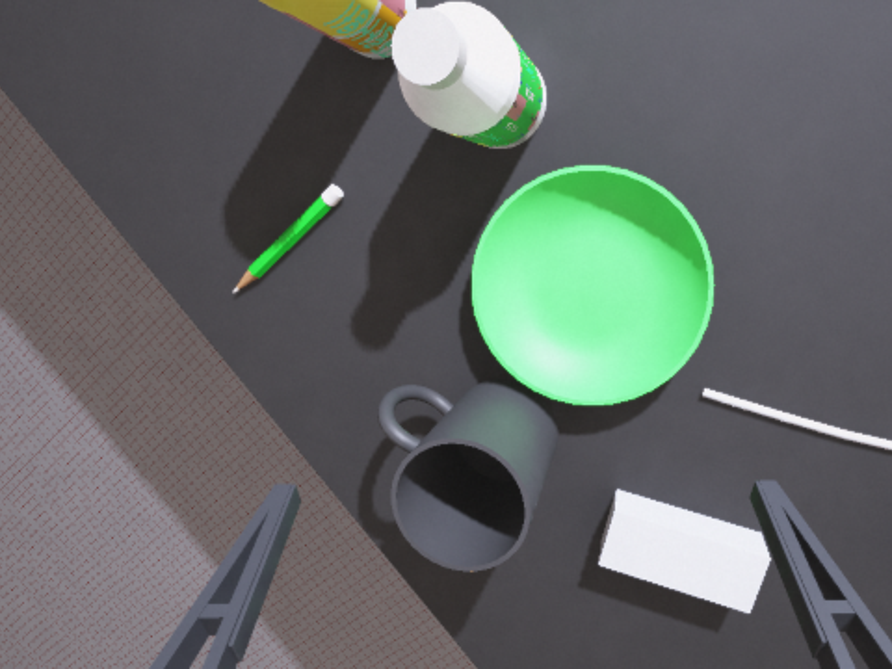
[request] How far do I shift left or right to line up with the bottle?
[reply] left: 0.025m
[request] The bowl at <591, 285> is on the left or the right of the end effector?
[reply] right
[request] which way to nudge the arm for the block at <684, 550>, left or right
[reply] right
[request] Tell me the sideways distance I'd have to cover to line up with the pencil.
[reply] left: 0.163m
